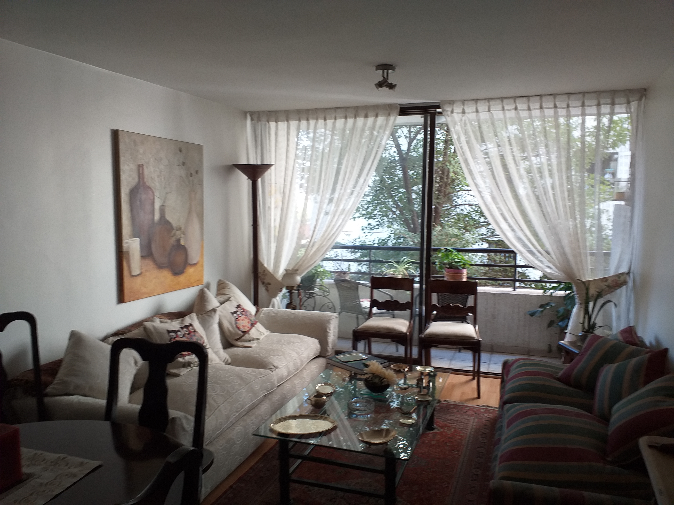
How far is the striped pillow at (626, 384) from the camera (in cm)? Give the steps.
Edge pixels: (593, 408), (667, 348)
Actual size ~ 47.9 cm
Size in the image = sqrt((667 - 593)**2 + (408 - 348)**2) = 95 px
Focal length ~ 510 px
Distance from the camera = focal length * actual size / size in the image = 510 * 47.9 / 95 = 257.1 cm
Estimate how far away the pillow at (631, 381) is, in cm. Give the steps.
Edge pixels: (592, 408), (667, 348)
Actual size ~ 48.0 cm
Size in the image = sqrt((667 - 592)**2 + (408 - 348)**2) = 96 px
Distance from the camera = focal length * actual size / size in the image = 510 * 48.0 / 96 = 255.0 cm
